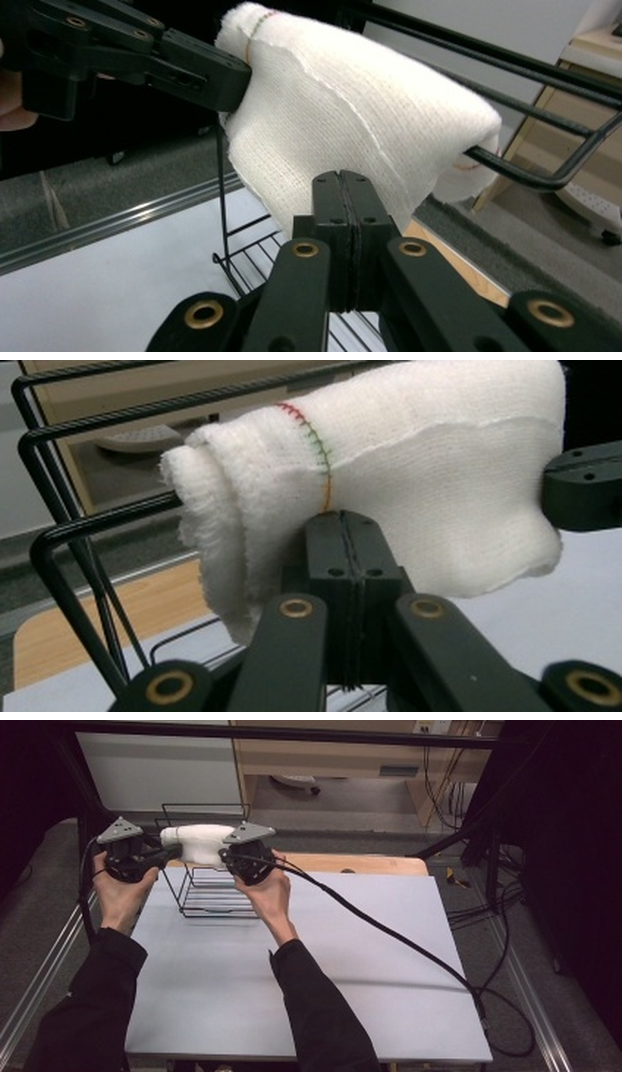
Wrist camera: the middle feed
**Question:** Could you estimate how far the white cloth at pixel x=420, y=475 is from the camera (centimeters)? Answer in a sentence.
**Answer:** In this image, the depth of the white cloth at pixel x=420, y=475 is roughly 12.1 cm.

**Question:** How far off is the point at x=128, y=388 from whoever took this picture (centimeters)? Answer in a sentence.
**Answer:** Seen from the camera, the point at x=128, y=388 lies at a depth of 117.6 cm.

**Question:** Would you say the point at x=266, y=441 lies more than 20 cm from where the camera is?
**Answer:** No.

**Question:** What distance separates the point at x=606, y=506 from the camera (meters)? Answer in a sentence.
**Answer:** From the lens, the point at x=606, y=506 is about 0.128 m away.

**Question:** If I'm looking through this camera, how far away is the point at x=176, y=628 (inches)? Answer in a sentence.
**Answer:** The point at x=176, y=628 appears at a camera distance of 14.7 in.

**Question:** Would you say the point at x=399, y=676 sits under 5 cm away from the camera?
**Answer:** No.

